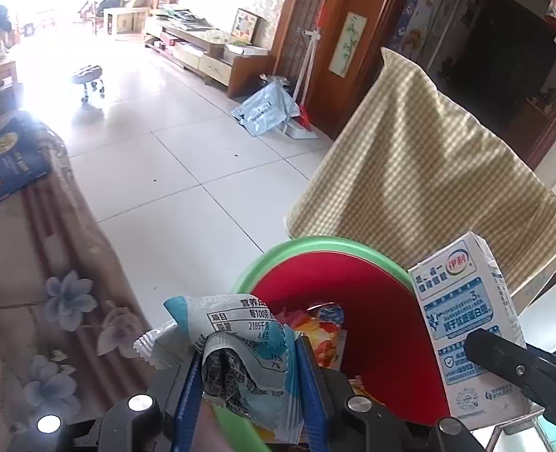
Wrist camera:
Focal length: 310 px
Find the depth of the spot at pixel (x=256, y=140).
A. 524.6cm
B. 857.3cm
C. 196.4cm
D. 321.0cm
C.
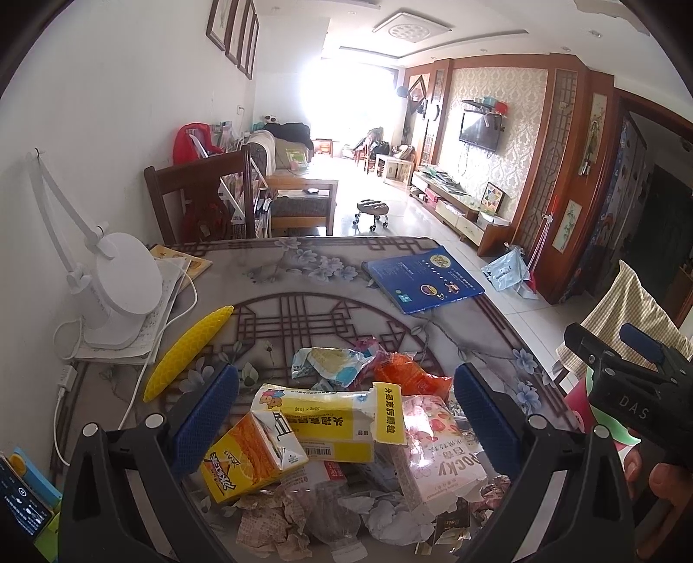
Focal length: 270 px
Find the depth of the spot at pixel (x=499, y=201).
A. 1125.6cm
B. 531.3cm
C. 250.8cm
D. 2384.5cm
C.
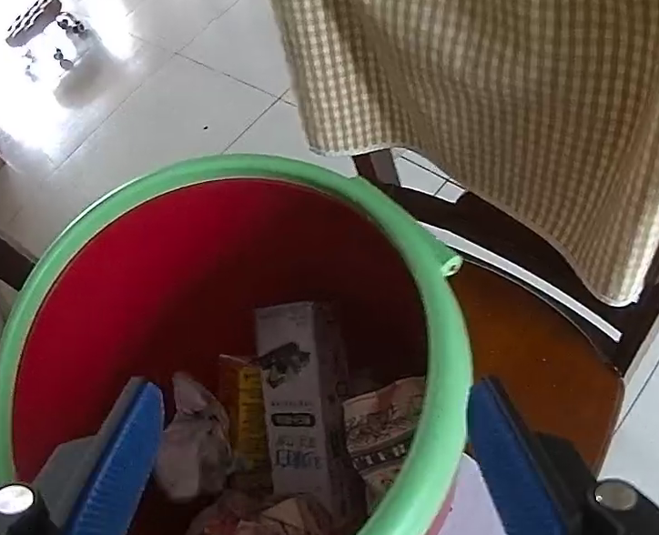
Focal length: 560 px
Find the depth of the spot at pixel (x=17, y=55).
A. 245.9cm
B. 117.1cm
A.
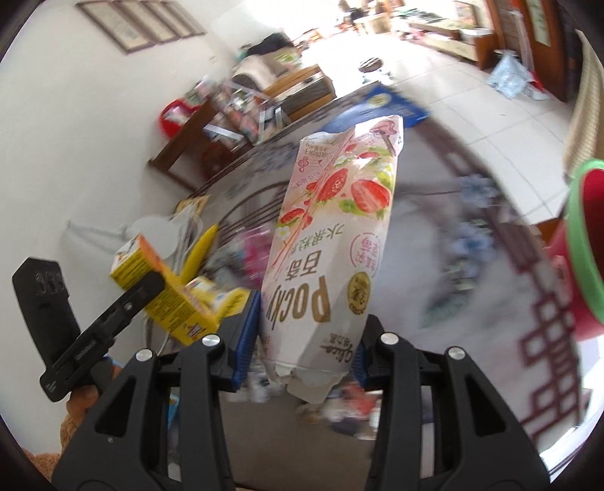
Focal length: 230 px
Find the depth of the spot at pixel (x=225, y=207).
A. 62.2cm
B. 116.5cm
A.
